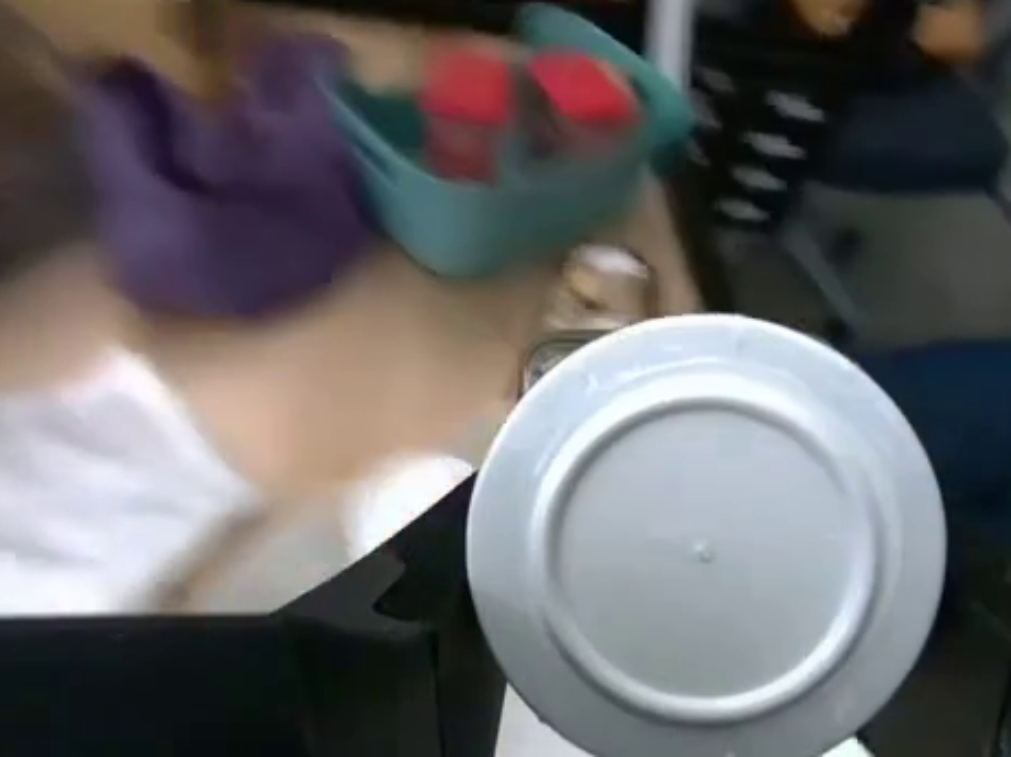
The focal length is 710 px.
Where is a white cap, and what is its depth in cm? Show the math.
Position in the image: (705, 512)
Opposite edges: (470, 536), (944, 536)
Size in the image = 944 - 470 = 474 px
Physical size ≈ 4.6 cm
Distance from the camera = focal length · physical size / size in the image = 710 · 4.6 / 474 = 6.9 cm
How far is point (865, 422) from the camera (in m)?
0.07
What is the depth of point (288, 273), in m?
0.38
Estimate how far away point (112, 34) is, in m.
0.42
